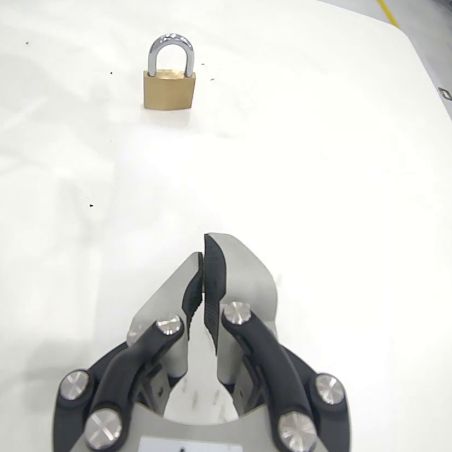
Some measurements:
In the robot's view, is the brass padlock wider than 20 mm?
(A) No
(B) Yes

B

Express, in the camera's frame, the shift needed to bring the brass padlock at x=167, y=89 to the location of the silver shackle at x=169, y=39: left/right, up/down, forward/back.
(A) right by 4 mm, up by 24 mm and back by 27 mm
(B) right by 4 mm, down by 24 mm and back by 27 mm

A

